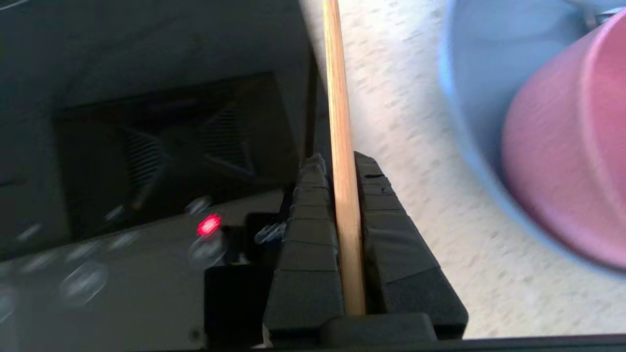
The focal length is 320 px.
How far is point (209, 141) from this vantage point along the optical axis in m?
0.142

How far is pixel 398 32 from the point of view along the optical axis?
0.166 metres

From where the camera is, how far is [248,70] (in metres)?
0.150

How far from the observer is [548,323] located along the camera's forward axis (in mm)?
147

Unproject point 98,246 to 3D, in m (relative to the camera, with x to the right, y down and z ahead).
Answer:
(-0.087, 0.027, 0.129)

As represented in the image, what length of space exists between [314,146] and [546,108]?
95mm

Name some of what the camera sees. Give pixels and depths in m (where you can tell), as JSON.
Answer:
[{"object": "light wooden chopstick", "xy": [337, 98]}, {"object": "pink bowl", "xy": [568, 147], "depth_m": 0.115}, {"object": "light-blue plate", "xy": [469, 74], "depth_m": 0.160}]

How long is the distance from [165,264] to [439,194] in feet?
0.416

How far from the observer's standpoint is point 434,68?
163 mm

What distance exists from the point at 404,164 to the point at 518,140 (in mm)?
49

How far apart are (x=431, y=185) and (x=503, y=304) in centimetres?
6.4

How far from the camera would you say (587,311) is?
151 millimetres

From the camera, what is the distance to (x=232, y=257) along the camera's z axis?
134 mm

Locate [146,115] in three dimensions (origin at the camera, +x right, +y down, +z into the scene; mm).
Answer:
(-73, -29, 141)

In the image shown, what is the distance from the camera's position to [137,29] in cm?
14.8
